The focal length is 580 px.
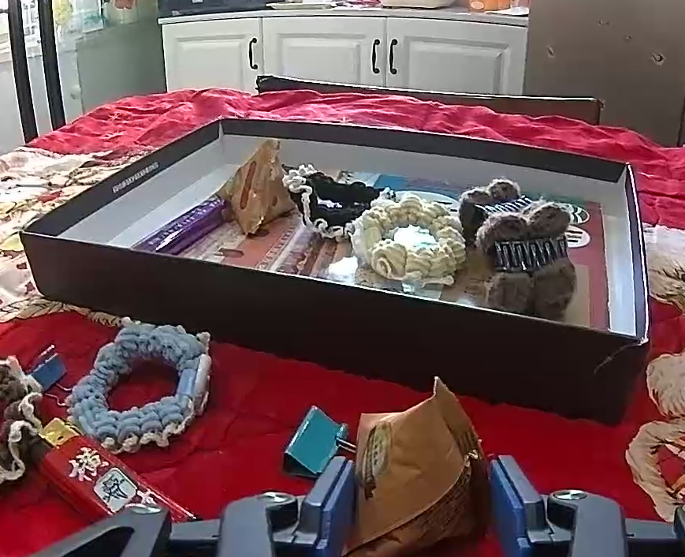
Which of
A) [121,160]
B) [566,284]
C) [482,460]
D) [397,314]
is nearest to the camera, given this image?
[482,460]

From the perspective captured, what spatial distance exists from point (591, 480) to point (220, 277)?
16.9 cm

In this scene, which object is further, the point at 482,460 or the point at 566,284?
the point at 566,284

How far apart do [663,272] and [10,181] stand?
56.1cm

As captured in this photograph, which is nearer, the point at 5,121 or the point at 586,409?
the point at 586,409

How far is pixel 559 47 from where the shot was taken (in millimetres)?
1229

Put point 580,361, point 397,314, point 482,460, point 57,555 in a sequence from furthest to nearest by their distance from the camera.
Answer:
point 397,314, point 580,361, point 482,460, point 57,555

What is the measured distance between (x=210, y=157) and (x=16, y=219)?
0.555 ft

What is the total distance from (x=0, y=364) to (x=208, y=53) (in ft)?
6.58

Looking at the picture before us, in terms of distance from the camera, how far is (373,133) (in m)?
0.42

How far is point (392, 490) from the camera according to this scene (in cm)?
13.1

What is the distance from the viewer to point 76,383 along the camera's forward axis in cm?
24.7

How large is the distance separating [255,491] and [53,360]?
123mm

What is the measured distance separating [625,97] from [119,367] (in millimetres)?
1310

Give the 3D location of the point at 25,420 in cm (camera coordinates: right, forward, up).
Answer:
(-12.4, 19.9, -5.1)

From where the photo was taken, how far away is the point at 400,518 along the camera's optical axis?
0.13 meters

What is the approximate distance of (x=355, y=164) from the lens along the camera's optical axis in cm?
42.5

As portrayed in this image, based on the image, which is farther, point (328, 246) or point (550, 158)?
point (550, 158)

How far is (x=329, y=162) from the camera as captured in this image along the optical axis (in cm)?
43.2

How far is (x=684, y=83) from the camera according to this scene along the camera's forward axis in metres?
1.13

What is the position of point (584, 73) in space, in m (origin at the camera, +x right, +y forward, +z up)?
(0.547, 1.231, 0.490)

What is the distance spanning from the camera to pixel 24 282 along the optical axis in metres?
0.33

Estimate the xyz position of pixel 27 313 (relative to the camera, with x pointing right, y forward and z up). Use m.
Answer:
(-0.180, 0.300, -0.016)
